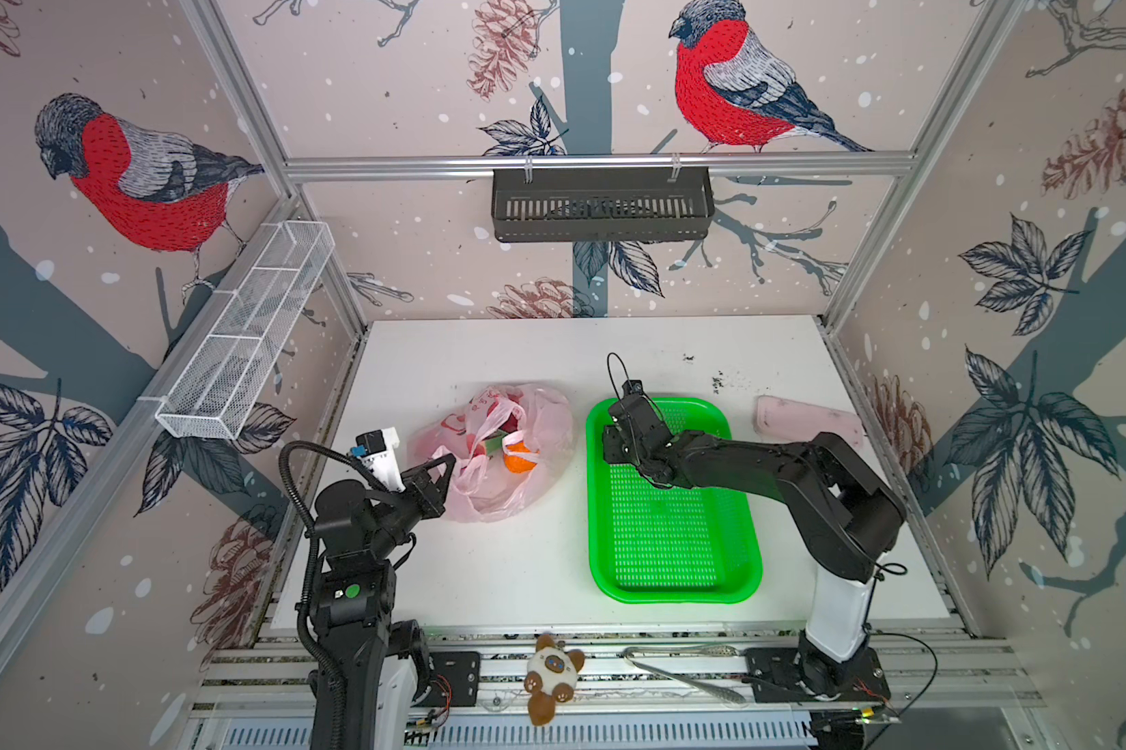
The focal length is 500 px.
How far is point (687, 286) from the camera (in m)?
1.234
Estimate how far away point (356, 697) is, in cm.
48.4
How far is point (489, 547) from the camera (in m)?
0.878
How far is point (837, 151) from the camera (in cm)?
96.8
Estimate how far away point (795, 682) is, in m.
0.735
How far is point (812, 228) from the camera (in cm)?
110.1
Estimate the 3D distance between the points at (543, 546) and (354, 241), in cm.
78.2
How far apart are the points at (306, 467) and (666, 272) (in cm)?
91.6
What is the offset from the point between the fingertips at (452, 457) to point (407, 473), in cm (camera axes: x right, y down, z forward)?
-4.5, 0.9, -7.3
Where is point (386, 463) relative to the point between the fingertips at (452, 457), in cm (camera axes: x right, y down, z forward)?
-6.7, -1.0, -9.2
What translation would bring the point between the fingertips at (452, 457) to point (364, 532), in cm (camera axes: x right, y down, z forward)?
-6.4, 5.7, -17.4
